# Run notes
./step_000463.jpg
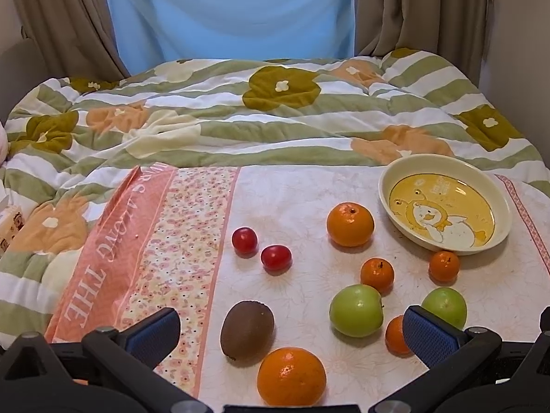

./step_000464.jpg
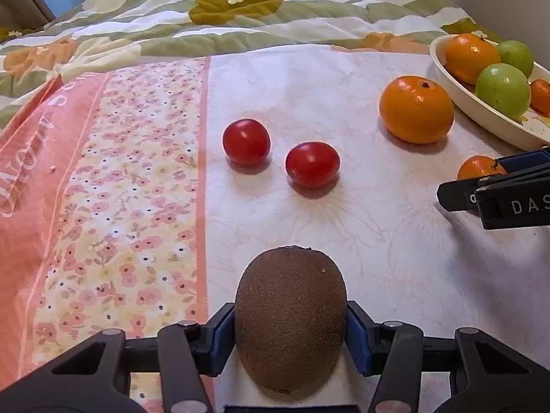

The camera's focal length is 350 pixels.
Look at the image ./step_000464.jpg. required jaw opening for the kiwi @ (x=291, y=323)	4.3 centimeters.
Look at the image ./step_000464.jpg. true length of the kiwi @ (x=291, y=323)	6.1 centimeters.
